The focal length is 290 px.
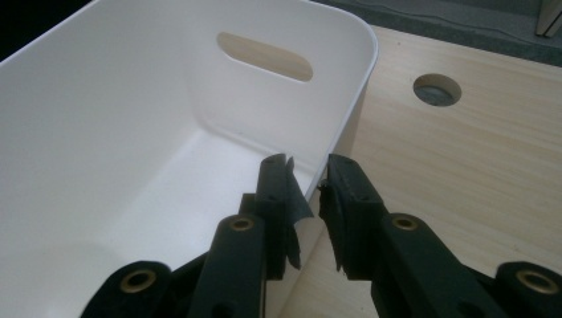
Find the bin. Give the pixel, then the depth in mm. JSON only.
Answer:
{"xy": [131, 113], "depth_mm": 233}

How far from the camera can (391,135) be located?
0.286 metres

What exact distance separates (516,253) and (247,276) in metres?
0.256

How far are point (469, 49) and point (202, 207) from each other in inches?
13.77

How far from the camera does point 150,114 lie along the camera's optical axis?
24.8cm

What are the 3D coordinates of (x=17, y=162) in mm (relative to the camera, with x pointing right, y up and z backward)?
(-166, -2, -181)

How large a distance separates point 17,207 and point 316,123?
218 millimetres

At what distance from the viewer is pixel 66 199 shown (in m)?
0.214

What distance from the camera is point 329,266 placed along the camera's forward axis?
227 mm

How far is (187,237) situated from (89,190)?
0.281 ft

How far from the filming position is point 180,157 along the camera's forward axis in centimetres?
28.5

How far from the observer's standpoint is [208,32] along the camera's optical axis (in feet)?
0.730

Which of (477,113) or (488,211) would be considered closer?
(488,211)

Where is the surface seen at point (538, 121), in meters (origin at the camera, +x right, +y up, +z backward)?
(0.252, 0.037, -0.279)

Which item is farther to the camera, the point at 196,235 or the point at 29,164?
the point at 196,235

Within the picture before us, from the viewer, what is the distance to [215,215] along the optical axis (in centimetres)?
25.2

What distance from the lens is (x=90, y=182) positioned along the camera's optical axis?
0.225 metres

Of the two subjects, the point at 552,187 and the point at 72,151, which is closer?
the point at 72,151
